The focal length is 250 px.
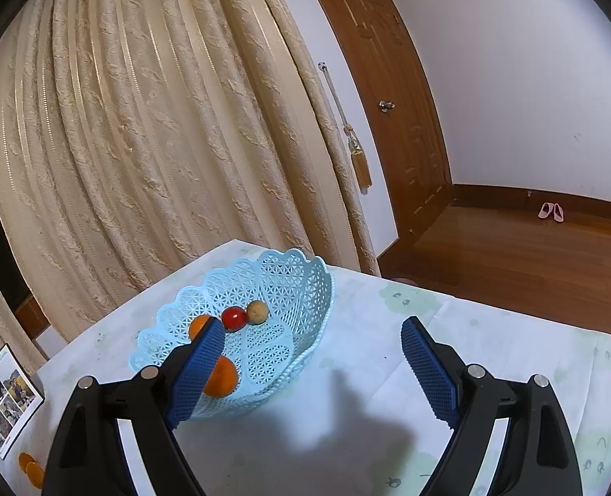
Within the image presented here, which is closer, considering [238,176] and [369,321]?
[369,321]

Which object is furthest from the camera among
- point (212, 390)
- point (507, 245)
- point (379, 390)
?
point (507, 245)

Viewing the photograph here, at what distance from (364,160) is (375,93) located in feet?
1.66

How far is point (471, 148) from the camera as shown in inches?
66.71

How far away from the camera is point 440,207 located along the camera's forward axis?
6.227 feet

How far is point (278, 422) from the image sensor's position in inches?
6.00

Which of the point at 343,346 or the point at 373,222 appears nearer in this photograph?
the point at 343,346

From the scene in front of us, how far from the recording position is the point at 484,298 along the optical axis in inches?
41.37

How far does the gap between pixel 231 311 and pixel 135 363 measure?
0.12 metres

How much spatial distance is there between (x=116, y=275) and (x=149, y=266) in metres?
0.12

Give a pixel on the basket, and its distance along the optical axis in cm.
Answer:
(288, 279), 27.1 cm

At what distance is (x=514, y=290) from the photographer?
982 millimetres

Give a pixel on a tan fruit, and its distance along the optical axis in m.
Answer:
(257, 311), 0.258 m

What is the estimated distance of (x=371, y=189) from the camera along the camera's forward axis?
1.31 metres

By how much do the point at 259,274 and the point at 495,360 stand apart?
0.26 meters

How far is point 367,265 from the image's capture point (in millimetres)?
1087

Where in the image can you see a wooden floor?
(539, 263)

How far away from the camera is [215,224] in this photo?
80.6cm

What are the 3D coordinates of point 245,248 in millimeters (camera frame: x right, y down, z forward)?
(-123, 1, 506)

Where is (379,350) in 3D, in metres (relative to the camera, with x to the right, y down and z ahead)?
(0.059, 0.082, 0.184)

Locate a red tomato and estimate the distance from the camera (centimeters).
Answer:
[234, 317], 26.0 centimeters
